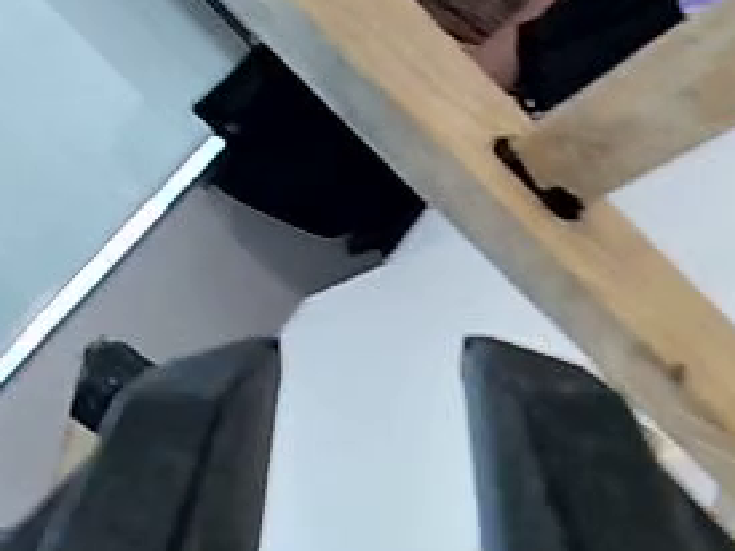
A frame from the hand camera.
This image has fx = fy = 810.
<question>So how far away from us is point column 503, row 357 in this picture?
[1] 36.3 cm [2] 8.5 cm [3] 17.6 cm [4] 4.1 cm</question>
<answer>2</answer>
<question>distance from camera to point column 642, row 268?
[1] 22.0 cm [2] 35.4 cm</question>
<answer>1</answer>
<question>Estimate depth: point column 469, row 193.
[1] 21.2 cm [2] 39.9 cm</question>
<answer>1</answer>
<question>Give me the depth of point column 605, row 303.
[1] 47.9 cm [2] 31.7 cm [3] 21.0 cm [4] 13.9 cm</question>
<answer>3</answer>
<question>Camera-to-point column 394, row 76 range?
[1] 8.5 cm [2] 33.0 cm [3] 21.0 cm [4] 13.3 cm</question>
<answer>3</answer>
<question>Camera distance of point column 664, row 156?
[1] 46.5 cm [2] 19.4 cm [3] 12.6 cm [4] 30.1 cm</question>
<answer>2</answer>
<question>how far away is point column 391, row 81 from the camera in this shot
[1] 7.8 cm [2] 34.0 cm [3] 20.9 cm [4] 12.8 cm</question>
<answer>3</answer>
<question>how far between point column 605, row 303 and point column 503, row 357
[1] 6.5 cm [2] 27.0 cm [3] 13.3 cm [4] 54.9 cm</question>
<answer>3</answer>
